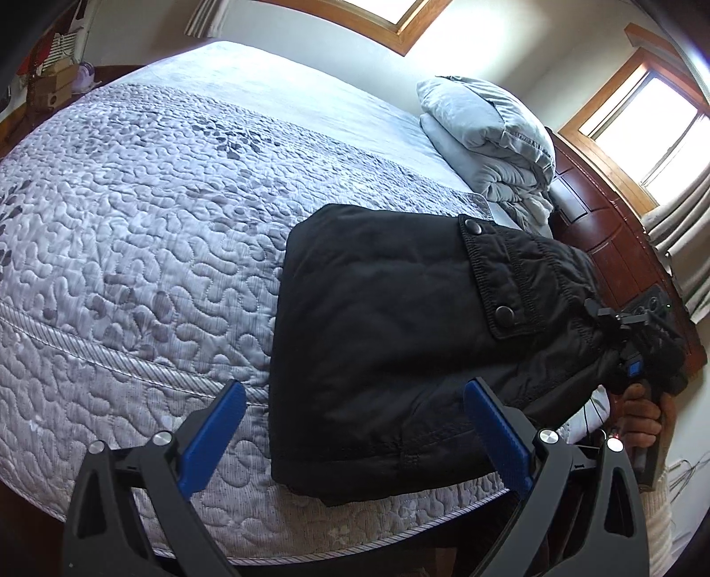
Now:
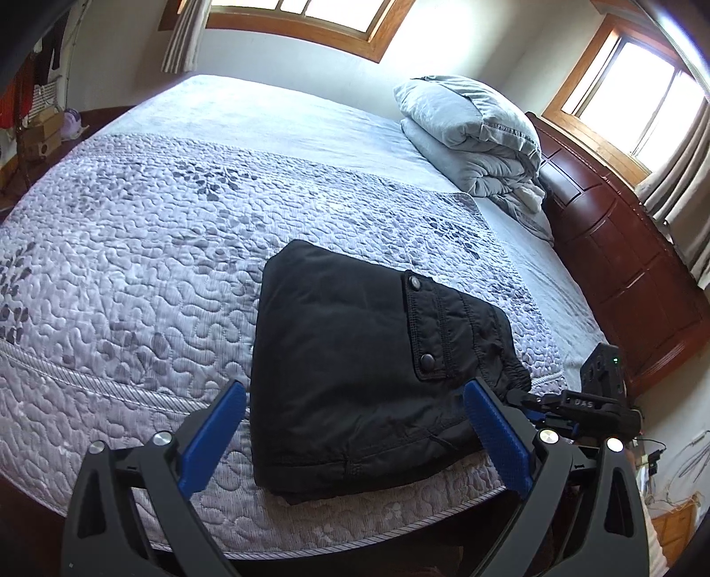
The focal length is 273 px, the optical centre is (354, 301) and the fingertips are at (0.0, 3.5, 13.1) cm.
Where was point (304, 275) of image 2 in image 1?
[339, 234]
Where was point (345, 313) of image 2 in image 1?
[393, 270]
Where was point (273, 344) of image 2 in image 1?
[304, 313]
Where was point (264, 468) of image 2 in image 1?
[290, 464]
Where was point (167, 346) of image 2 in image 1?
[171, 309]
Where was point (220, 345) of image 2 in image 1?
[235, 313]
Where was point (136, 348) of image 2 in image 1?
[132, 307]
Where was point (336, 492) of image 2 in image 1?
[386, 491]
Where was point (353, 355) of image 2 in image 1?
[405, 320]
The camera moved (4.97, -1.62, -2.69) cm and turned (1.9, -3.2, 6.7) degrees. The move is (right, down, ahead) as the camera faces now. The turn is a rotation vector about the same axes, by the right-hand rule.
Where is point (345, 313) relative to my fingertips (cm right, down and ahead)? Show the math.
Match in image 1: (393, 270)
Lens distortion: small
Corrected for the turn = (393, 270) rotated by (-1.9, 3.2, -6.7) degrees = (405, 274)
Disparity in x = 405 - 345 = 60 px
Pixels from centre = 405 - 354 = 51 px
Depth = (focal length * move right - pixels from centre * move ahead) / disparity = (273 * 4.97 - 51 * (-2.69)) / 60 = (1356.81 - (-137.19)) / 60 = 1494 / 60 = 24.9 cm
Right of the camera = (x - centre x) * depth / focal length = (345 - 354) * 24.9 / 273 = -0.8 cm
Down from the camera = (y - centre y) * depth / focal length = (313 - 301) * 24.9 / 273 = 1.1 cm
From the fingertips = (right, down, depth) - fingertips = (-0.8, 1.1, 24.9) - (0.0, 3.5, 13.1) = (-0.8, -2.4, 11.8) cm
Between the fingers? no
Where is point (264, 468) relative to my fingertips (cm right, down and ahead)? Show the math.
Match in image 1: (290, 464)
Lens distortion: too large to triangulate
Depth by eye: about 16.9 cm
Right of the camera: about -6.7 cm
Down from the camera: about 12.5 cm
From the fingertips = (right, down, depth) - fingertips = (-6.7, 12.5, 16.9) - (0.0, 3.5, 13.1) = (-6.7, 9.0, 3.8) cm
Between the fingers? no
